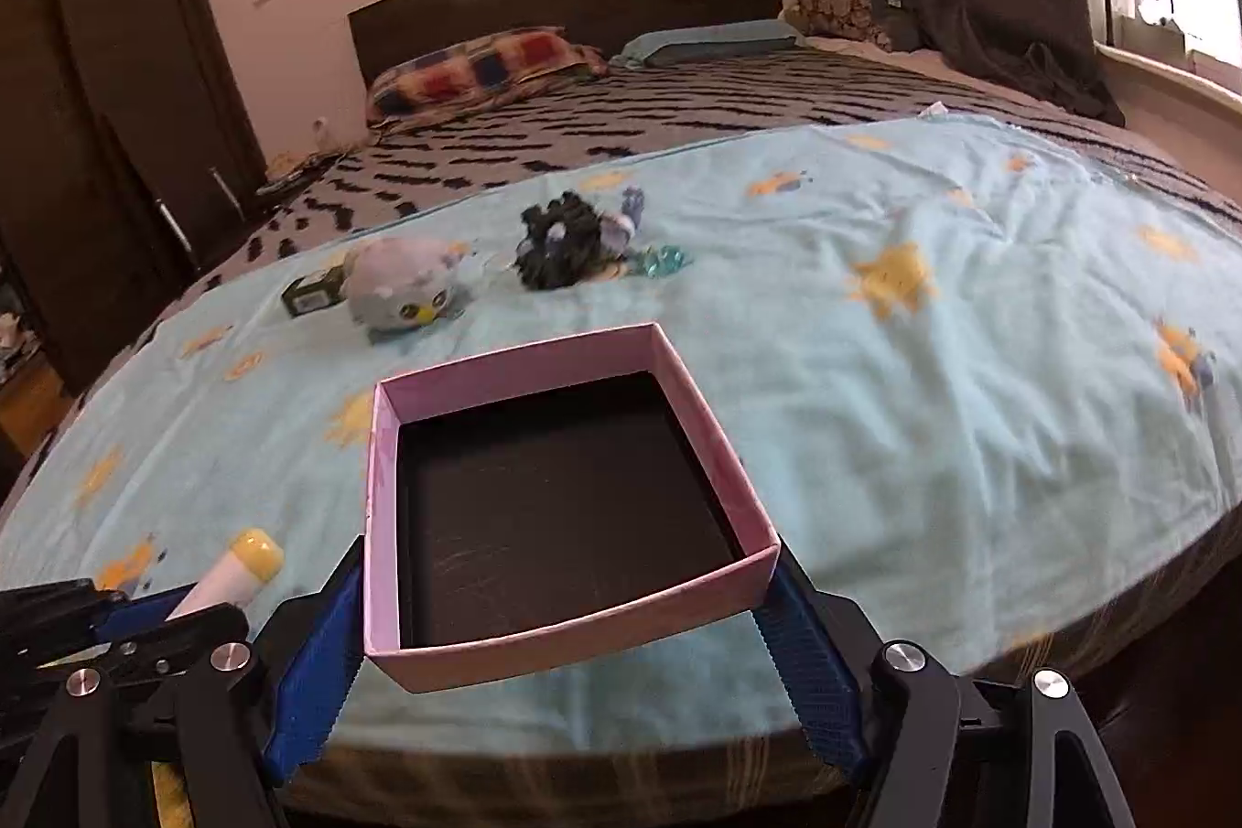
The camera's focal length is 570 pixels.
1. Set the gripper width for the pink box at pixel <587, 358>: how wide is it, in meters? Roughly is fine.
0.08
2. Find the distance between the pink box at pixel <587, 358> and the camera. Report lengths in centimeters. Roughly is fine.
14
